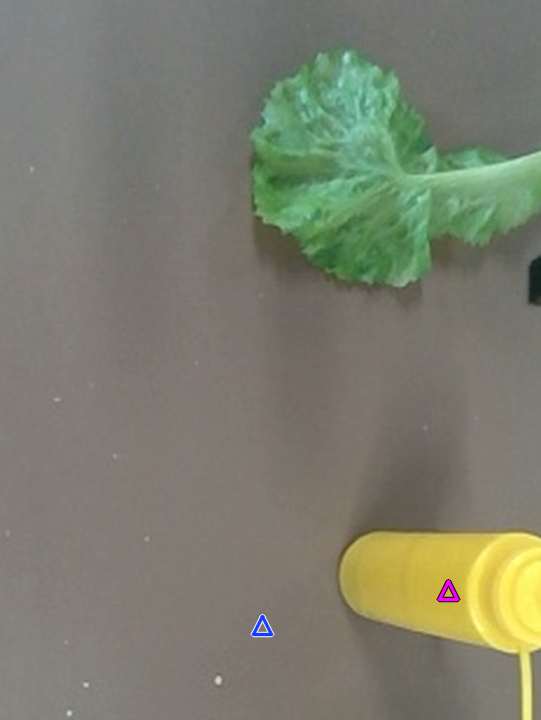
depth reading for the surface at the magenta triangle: 14 in
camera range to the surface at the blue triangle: 18 in
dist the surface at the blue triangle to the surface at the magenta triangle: 5 in
